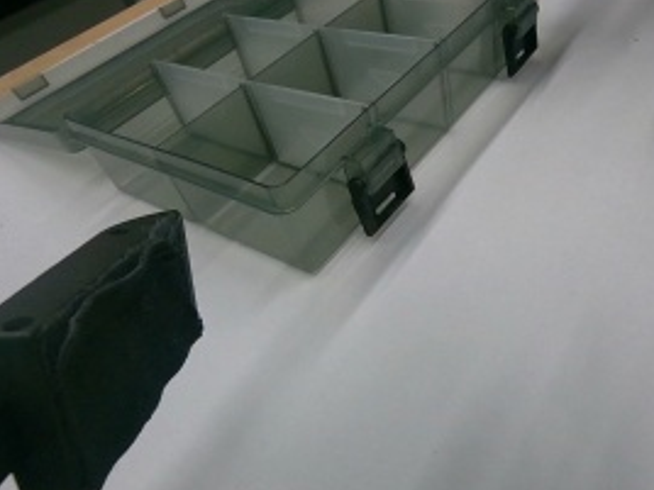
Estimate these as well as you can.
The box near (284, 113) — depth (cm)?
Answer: ~21.8 cm.
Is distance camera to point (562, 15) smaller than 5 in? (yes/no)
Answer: No.
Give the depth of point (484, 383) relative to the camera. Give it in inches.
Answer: ~5.7 in.
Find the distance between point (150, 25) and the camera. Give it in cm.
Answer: ~40.5 cm.
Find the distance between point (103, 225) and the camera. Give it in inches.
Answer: ~9.9 in.
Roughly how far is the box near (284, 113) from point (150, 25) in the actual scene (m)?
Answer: ~0.241 m.
